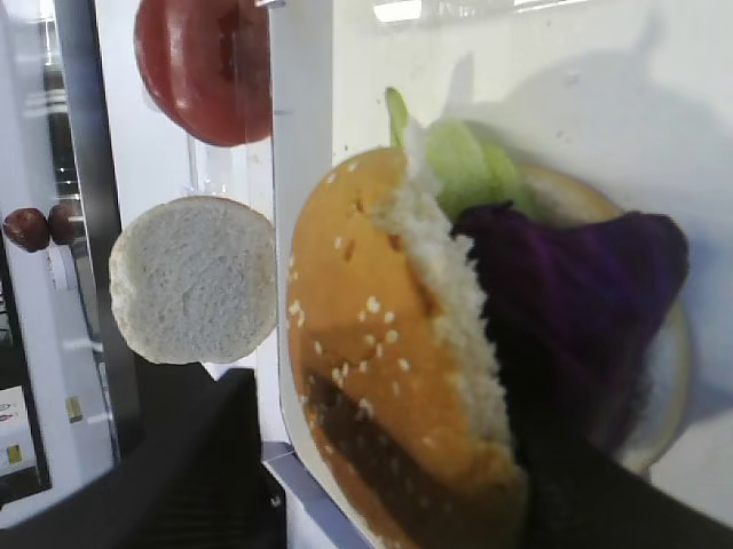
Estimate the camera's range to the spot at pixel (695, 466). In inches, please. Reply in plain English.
The estimated depth of the spot at pixel (695, 466) from the camera is 5.2 in.
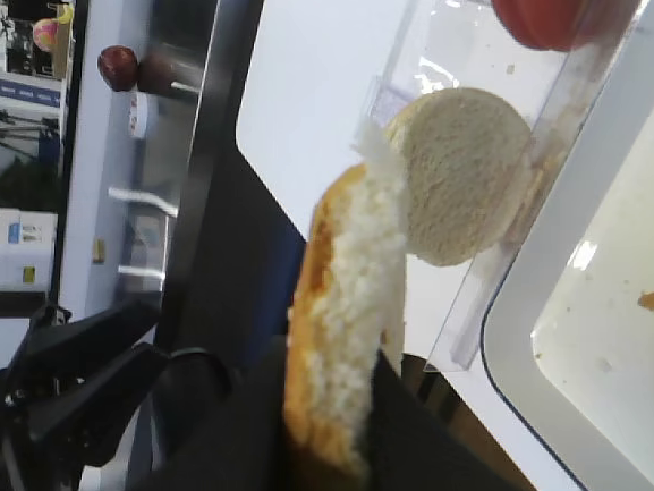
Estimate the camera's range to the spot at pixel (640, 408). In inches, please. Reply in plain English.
The estimated depth of the spot at pixel (640, 408) from the camera is 9.0 in.
